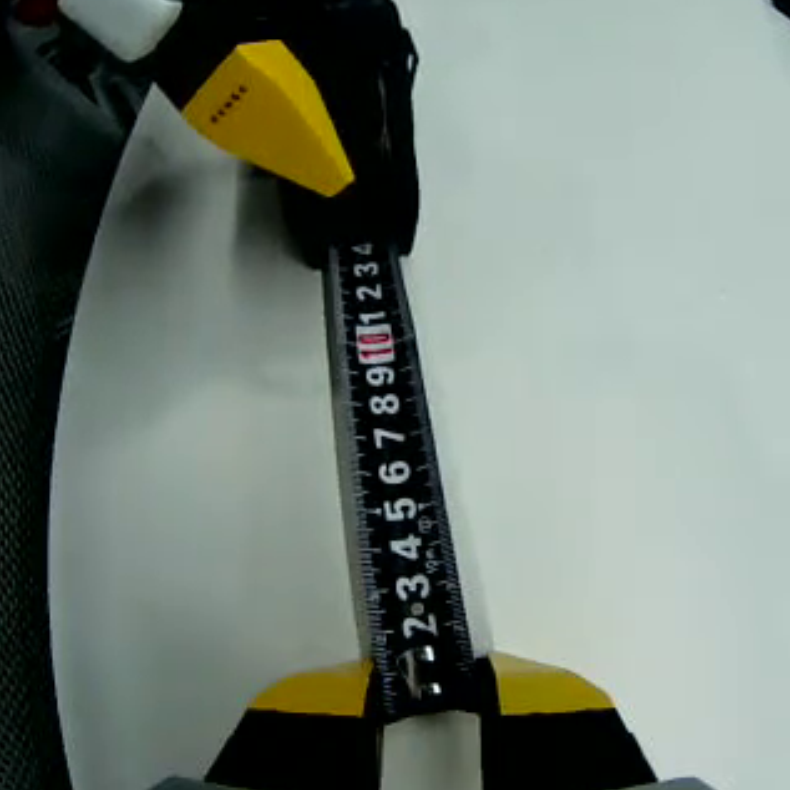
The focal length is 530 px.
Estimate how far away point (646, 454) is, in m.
0.14
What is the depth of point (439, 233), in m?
0.18
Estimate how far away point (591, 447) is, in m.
0.15
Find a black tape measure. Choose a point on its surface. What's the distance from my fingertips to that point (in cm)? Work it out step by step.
Where the fingertips would meet: pixel (431, 656), depth ≈ 12.5 cm
Black tape measure: pixel (399, 529), depth ≈ 12.9 cm
Ahead = object depth - fingertip depth = 12.9 - 12.5 = 0.4 cm
Right of the fingertips ≈ -0.8 cm
Down from the fingertips ≈ -3.3 cm
Distance = √(ahead² + right² + down²) = √(0.4² + (-0.8)² + (-3.3)²) = 3.4 cm
